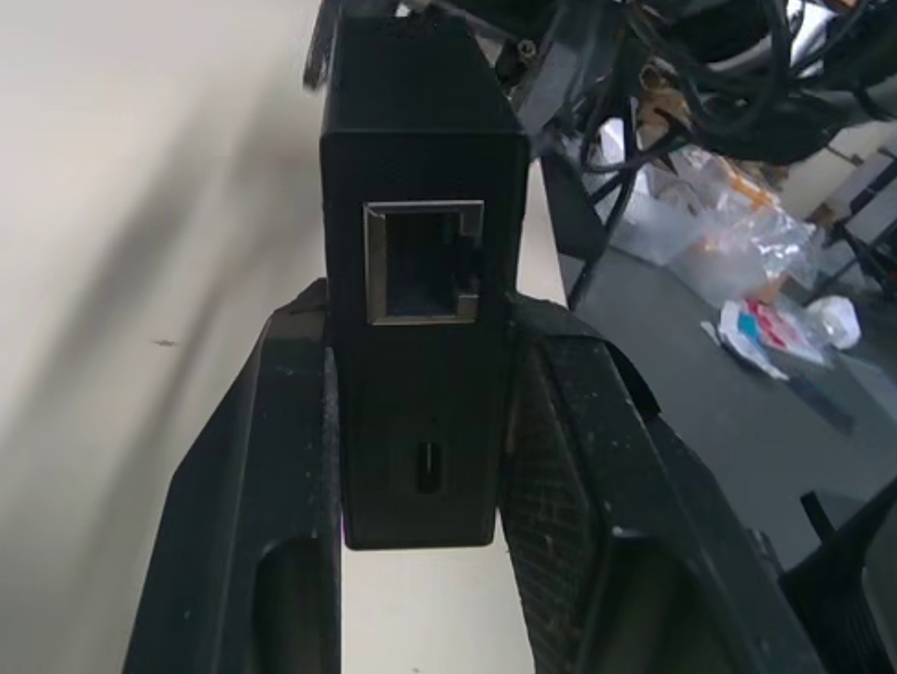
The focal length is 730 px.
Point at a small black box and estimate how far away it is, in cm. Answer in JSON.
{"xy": [424, 144], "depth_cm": 7.4}
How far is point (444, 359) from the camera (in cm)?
8.1
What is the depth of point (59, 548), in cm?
15.8
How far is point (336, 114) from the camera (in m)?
0.078
